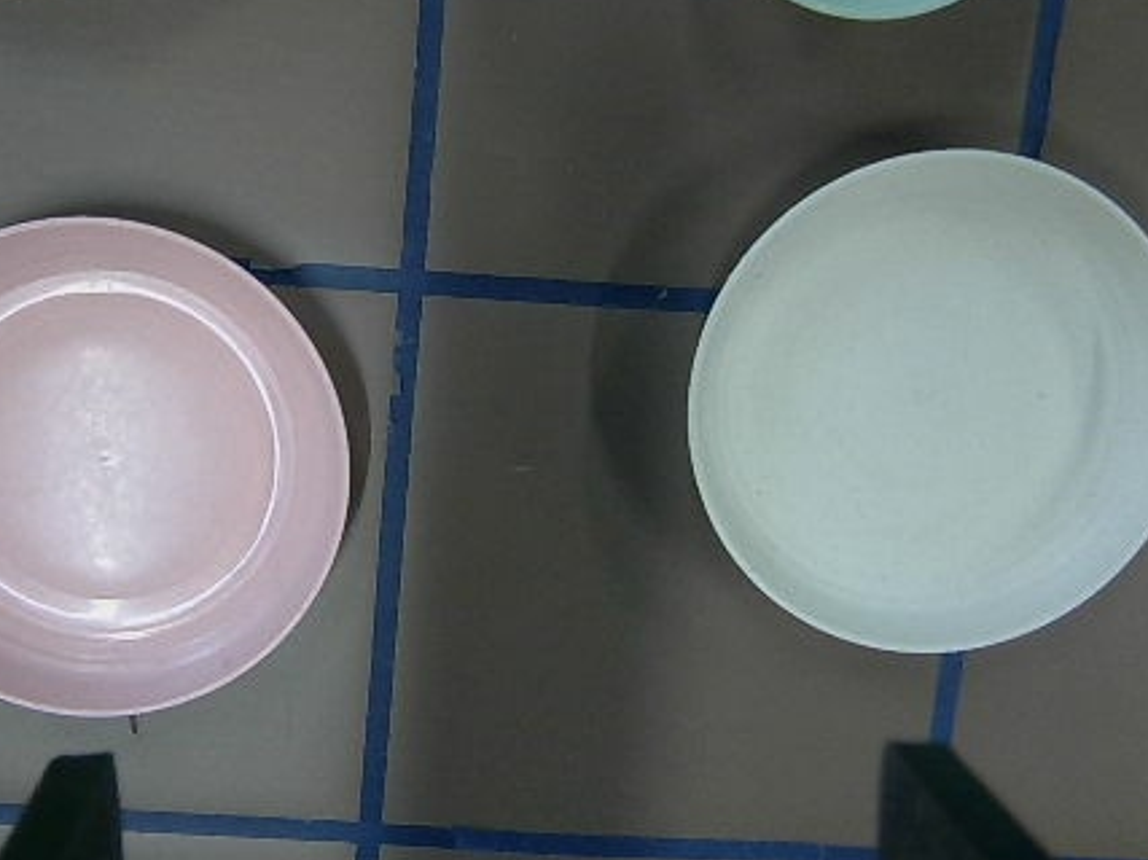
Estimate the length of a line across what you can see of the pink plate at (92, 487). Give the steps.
Physical size ≈ 20.4 cm
Opposite edges: (90, 219), (90, 713)
Apparent size = 713 − 219 = 494 px
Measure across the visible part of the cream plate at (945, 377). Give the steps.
Physical size ≈ 20.0 cm
Opposite edges: (942, 151), (942, 649)
Apparent size = 649 − 151 = 498 px
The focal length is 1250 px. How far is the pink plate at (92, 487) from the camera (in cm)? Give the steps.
Depth = focal length × physical size ÷ apparent size = 1250 × 20.4 ÷ 494 = 51.6 cm
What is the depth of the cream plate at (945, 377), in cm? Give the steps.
Depth = focal length × physical size ÷ apparent size = 1250 × 20.0 ÷ 498 = 50.2 cm
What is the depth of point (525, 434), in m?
0.513
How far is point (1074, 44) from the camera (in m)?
0.491
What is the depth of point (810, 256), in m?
0.489
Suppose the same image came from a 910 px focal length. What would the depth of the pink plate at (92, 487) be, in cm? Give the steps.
Depth = focal length × physical size ÷ apparent size = 910 × 20.4 ÷ 494 = 37.6 cm
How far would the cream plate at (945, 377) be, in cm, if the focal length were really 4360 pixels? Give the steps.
Depth = focal length × physical size ÷ apparent size = 4360 × 20.0 ÷ 498 = 175.1 cm
